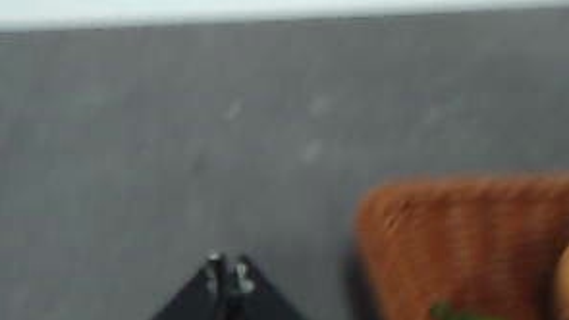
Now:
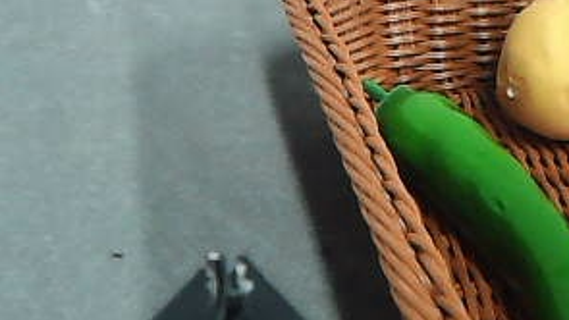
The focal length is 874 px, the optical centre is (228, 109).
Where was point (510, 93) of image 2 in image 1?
[562, 319]
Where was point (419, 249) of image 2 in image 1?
out of view
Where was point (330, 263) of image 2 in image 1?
out of view
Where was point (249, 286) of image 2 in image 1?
on the gripper
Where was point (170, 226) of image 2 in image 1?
out of view
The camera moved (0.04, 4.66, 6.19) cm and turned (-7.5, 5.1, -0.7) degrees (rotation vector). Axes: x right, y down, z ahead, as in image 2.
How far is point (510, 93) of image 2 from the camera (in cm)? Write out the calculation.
Same point in image 1: (562, 319)
Lens distortion: small
With the camera's turn undone = (562, 319) rotated by (7.5, -5.1, 0.7) degrees = (467, 200)
Disparity in y = 200 - 93 = 107 px
Pixels from centre = 200 - 109 = 91 px
Depth = (focal length × move down - pixels from centre × move ahead) / disparity = (874 × 4.66 - 91 × 6.19) / 107 = (4072.84 - 563.29) / 107 = 3509.55 / 107 = 32.8 cm
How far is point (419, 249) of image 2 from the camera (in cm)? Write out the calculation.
Same point in image 1: out of view, so can't triangulate
Depth by eye ≈ 21.6 cm
